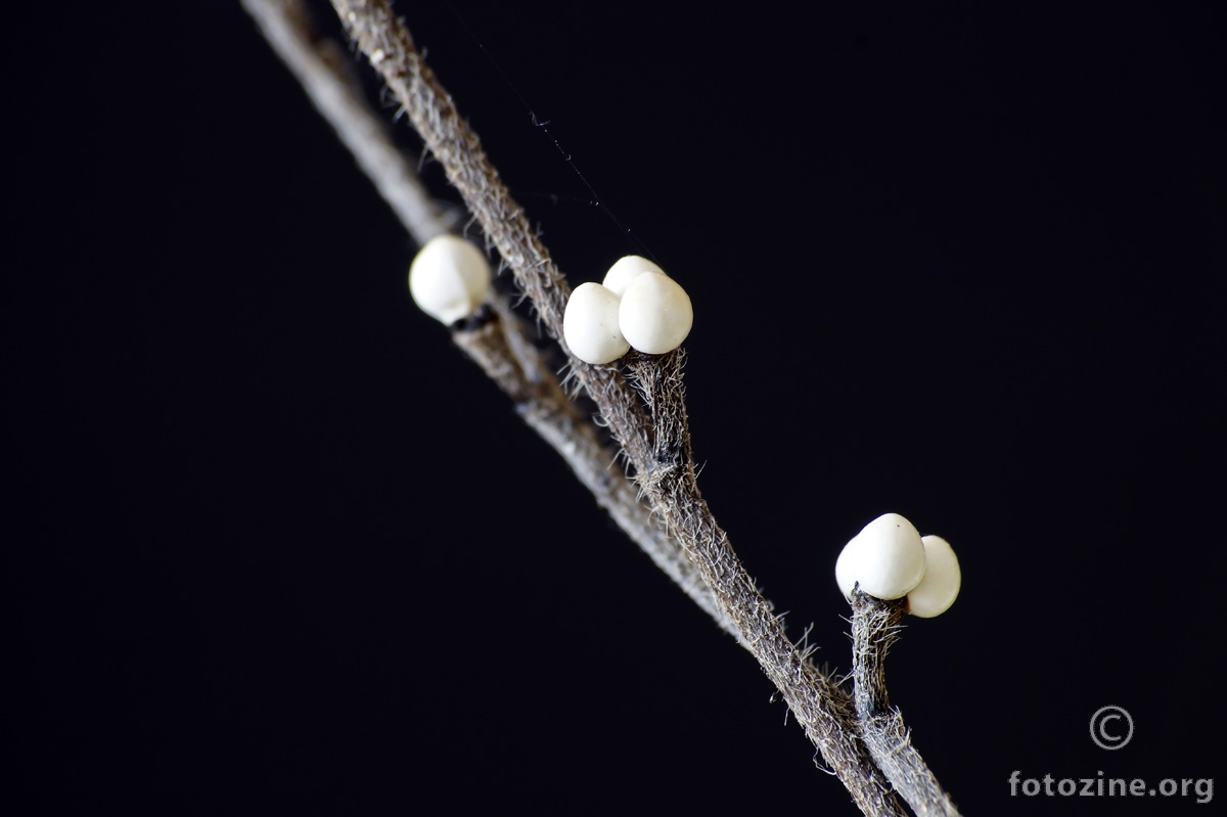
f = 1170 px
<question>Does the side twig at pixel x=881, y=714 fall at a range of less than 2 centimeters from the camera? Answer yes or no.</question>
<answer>No.</answer>
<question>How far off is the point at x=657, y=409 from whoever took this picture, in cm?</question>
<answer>4.9 centimeters.</answer>
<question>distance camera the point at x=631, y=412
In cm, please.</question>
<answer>5.0 centimeters.</answer>
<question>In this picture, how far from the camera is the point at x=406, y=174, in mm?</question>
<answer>56 millimeters.</answer>
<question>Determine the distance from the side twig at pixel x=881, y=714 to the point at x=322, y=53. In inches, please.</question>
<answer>1.5 inches.</answer>
